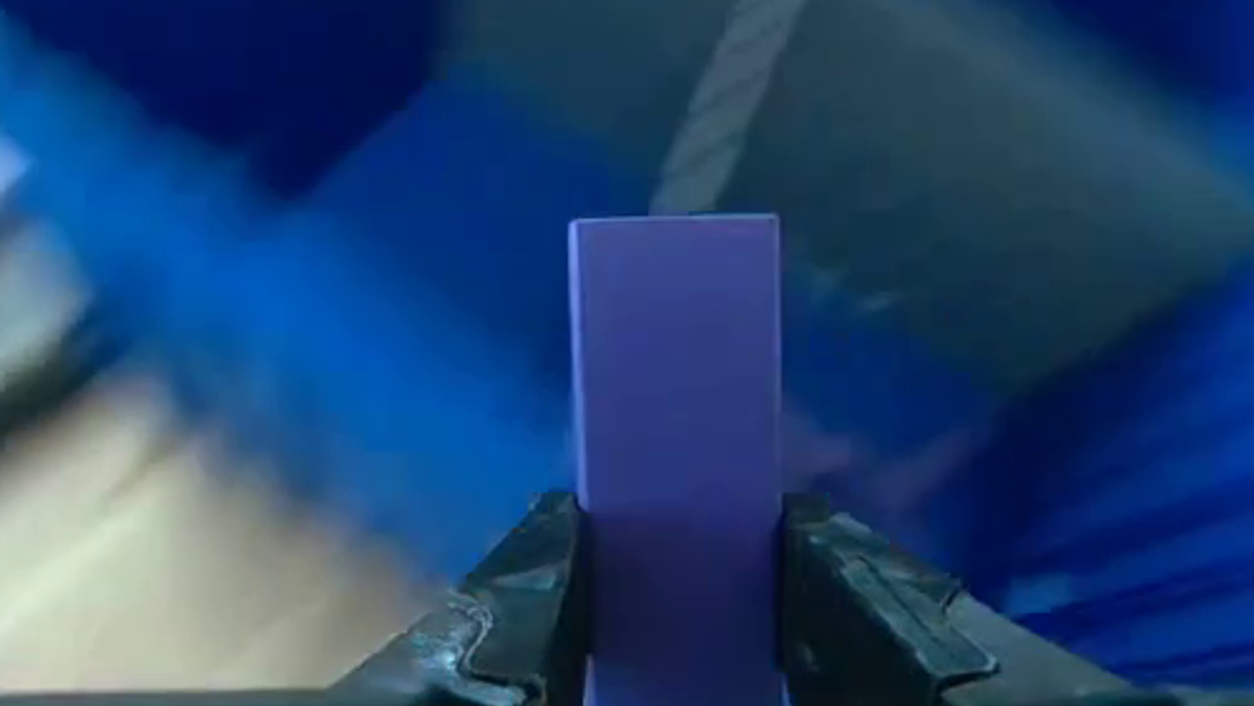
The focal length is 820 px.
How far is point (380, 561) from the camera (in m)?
0.349
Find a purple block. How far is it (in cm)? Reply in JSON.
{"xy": [672, 277], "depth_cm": 9.7}
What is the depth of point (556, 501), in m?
0.102
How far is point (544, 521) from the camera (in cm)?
9.3
